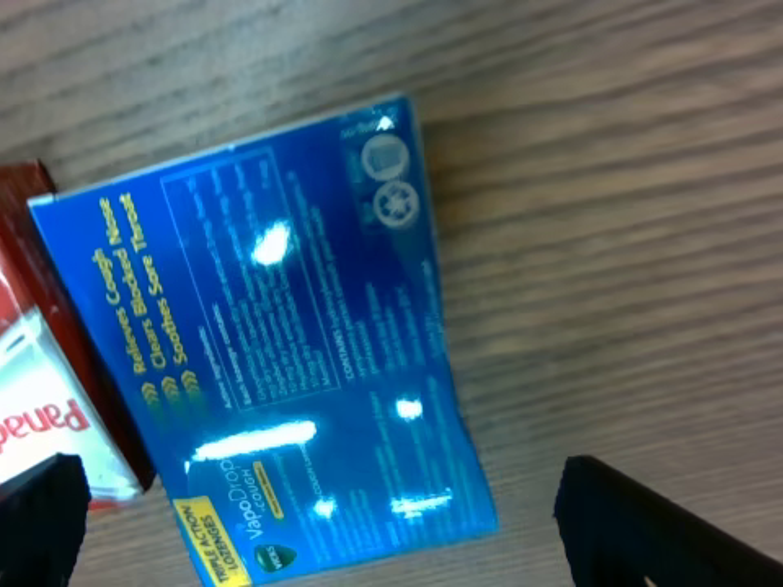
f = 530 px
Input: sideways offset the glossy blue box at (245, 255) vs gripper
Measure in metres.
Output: left 0.014 m
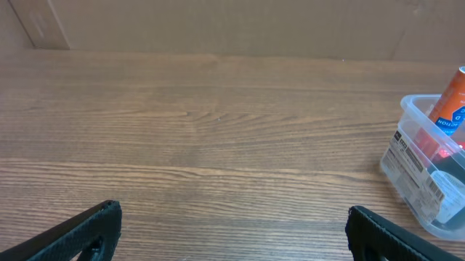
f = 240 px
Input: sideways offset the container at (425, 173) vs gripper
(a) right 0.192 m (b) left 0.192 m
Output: a
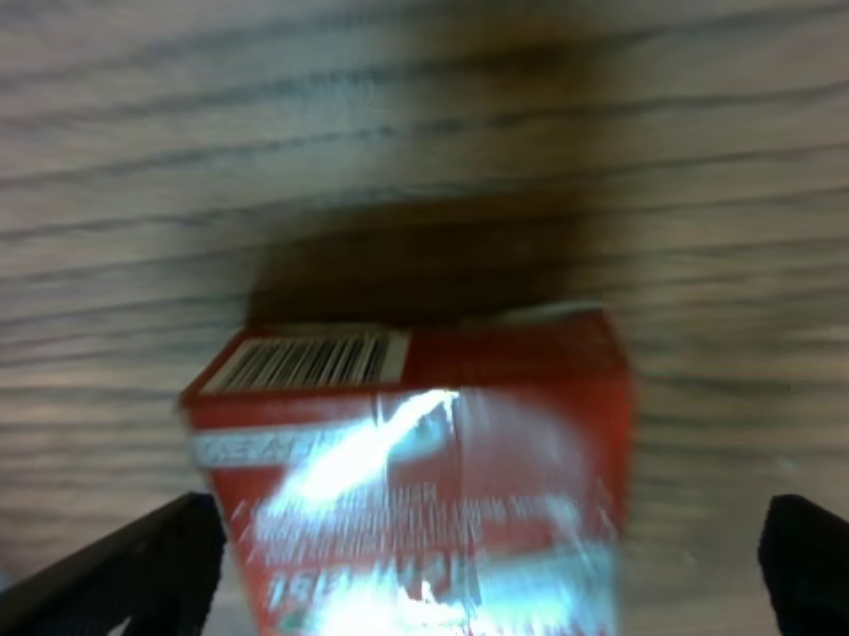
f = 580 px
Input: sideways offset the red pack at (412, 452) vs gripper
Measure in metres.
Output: left 0.011 m
